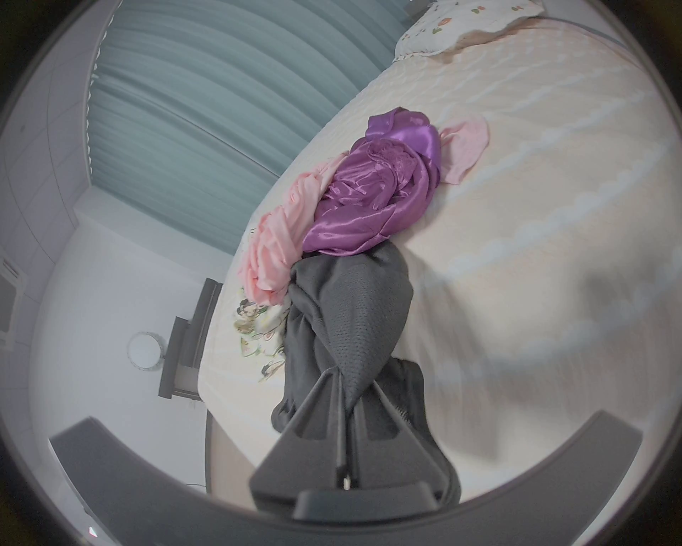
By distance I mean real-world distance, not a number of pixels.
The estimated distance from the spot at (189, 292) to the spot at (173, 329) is 66 cm.
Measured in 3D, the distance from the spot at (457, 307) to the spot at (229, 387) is 56 cm.
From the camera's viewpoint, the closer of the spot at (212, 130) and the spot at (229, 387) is the spot at (229, 387).
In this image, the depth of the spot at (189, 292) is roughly 219 cm.
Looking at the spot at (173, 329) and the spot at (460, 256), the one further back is the spot at (173, 329).
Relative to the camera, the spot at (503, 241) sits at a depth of 11 cm.
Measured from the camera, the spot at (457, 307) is 12 cm away.
